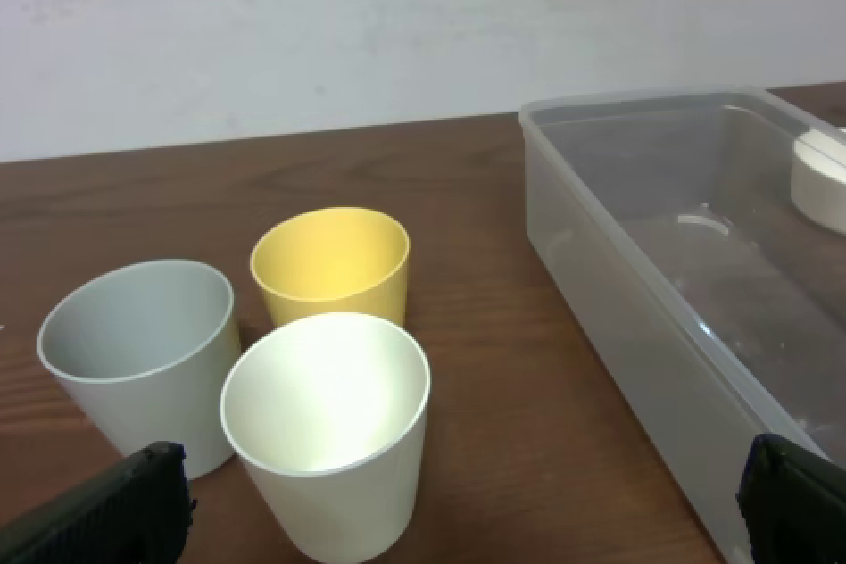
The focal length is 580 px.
Between the container @ (773, 325) and the yellow cup, which sits closer to the tool tip?
the yellow cup
